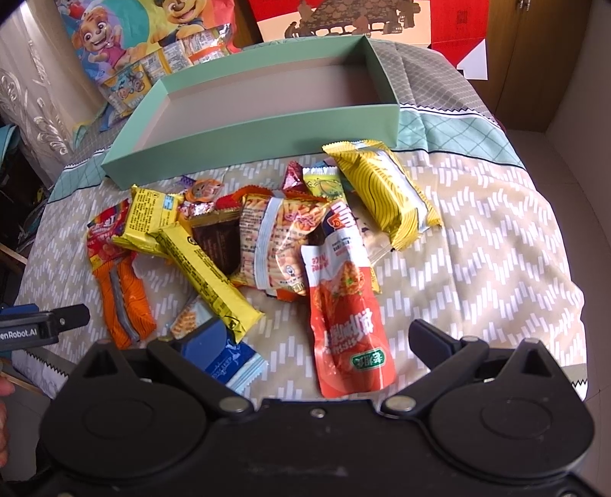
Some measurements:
Q: Suppose a hand passes sideways just in front of the lens, blocking the yellow wafer pack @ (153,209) later than the yellow packet @ (397,206). From which side, right or left, did it enter?
A: right
Q: Which side of the yellow wafer pack needs a block so the yellow packet @ (397,206) can't slide sideways into it, left or right, from the camera's view?
A: right
